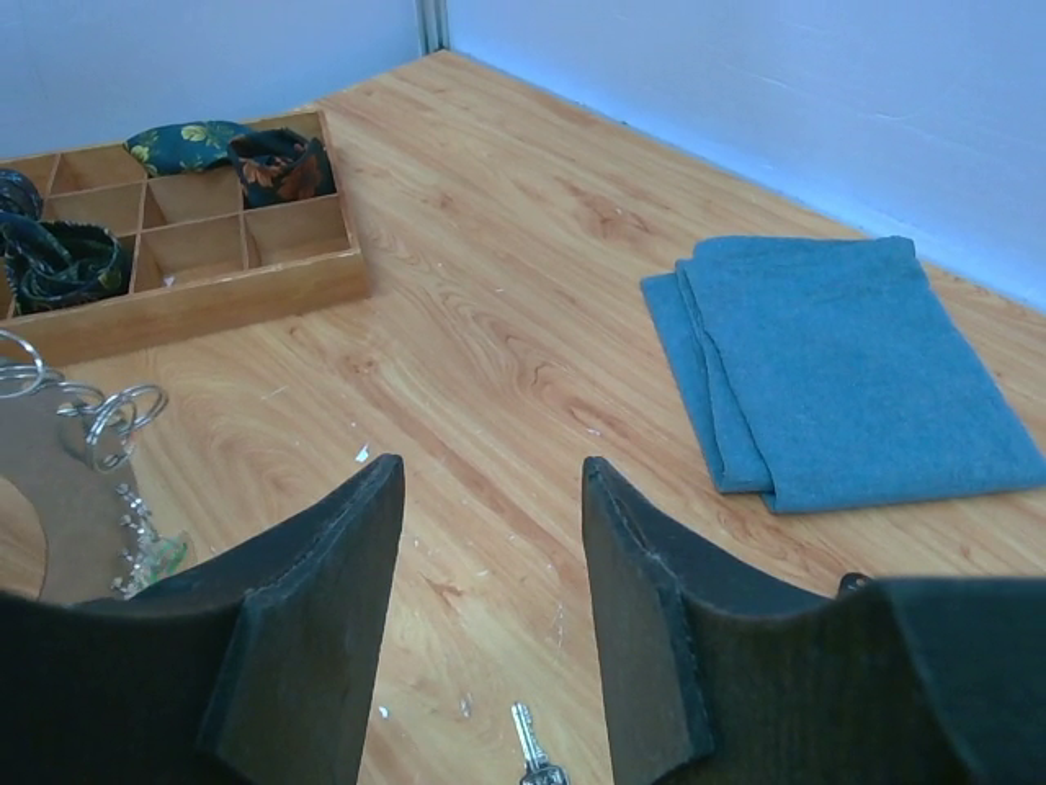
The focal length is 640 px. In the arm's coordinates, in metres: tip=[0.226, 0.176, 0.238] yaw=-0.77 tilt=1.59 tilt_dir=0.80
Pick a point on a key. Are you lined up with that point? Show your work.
Key: at (525, 723)
Going straight down, the gripper lands at: (501, 726)
Offset right in the picture ≈ 0.012 m
Offset up in the picture ≈ 0.002 m
Picture right, in the arm's axes = (cos(yaw), sin(yaw)) = (cos(-0.77), sin(-0.77)) = (0.718, -0.696)
Picture up, in the arm's axes = (-sin(yaw), cos(yaw)) = (0.696, 0.718)
Move = offset right * picture right + offset up * picture up = 0.012 * (0.718, -0.696) + 0.002 * (0.696, 0.718) = (0.010, -0.007) m
New position = tip + move = (0.226, 0.176) + (0.010, -0.007) = (0.236, 0.169) m
Length of the move = sqrt(0.010^2 + (-0.007)^2) = 0.012 m
Lined up (within 0.02 m)? 0.012 < 0.02, so yes
